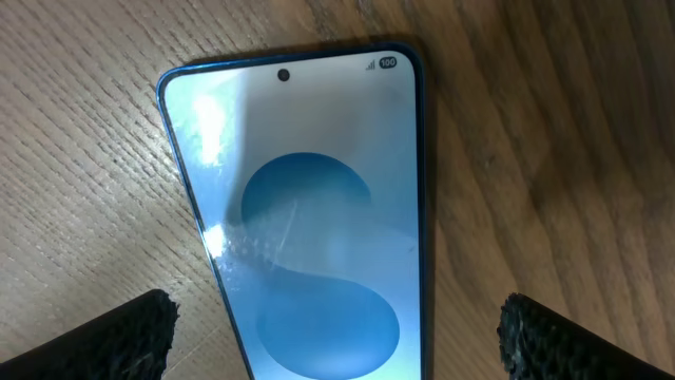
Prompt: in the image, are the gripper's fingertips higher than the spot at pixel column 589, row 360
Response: Yes

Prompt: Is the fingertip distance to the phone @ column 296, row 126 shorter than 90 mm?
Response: Yes

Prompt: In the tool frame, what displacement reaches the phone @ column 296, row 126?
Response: 12 mm left / 45 mm up / 29 mm forward

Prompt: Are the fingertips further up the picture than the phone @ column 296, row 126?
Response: No

